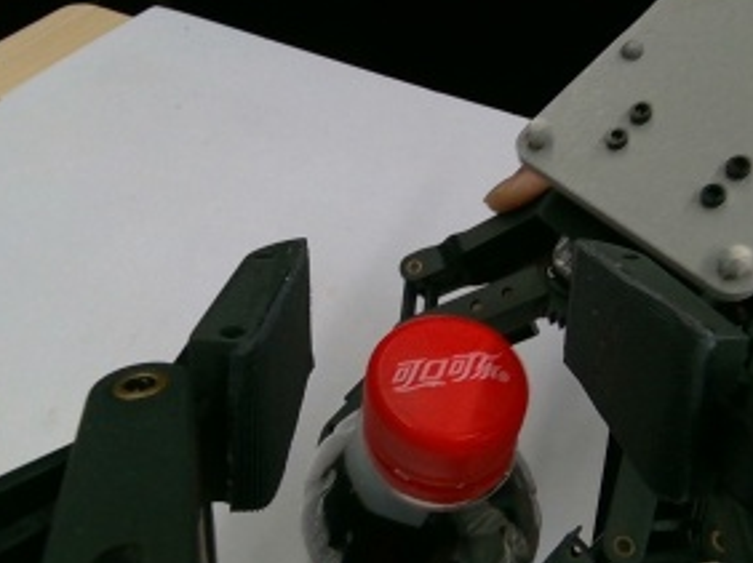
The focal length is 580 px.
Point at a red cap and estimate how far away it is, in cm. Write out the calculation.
Position in the image: (444, 380)
Edges: (445, 316), (445, 502)
Apparent size = 502 − 316 = 186 px
Physical size ≈ 3.8 cm
Depth = focal length × physical size ÷ apparent size = 580 × 3.8 ÷ 186 = 11.8 cm
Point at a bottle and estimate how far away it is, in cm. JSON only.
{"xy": [420, 513], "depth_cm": 13.2}
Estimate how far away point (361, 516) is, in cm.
13.7
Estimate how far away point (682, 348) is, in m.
0.08
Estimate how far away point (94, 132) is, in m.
0.43
